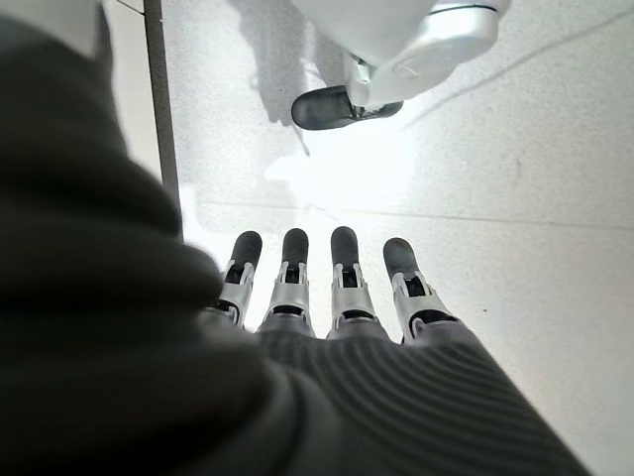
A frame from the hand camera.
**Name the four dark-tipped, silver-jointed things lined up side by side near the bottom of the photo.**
Robot fingers

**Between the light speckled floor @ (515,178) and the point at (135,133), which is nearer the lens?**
the point at (135,133)

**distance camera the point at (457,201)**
about 562 mm

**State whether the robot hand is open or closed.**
Open

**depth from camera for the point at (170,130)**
about 555 mm

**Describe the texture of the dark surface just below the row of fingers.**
It is covered in narrow, curved parallel ridges.

